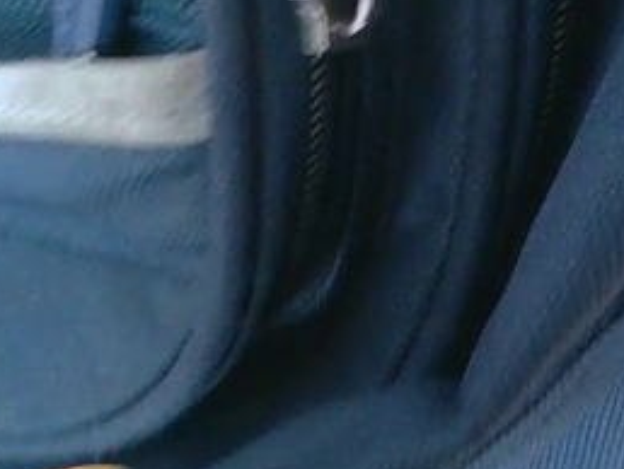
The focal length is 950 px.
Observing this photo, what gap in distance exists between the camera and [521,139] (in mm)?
123

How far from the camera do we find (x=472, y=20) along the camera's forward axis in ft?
0.375

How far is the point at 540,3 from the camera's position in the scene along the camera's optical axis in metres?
0.113

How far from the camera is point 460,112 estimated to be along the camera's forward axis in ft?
0.396

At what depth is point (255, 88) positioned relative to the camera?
0.113 metres

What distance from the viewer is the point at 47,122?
13.4cm

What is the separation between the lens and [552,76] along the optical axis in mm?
120

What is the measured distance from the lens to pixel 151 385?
0.139m

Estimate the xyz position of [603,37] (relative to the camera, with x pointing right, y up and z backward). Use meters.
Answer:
(0.037, 0.025, -0.116)

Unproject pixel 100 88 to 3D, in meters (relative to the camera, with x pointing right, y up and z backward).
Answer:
(-0.027, 0.019, -0.127)

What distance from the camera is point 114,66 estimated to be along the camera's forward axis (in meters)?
0.125
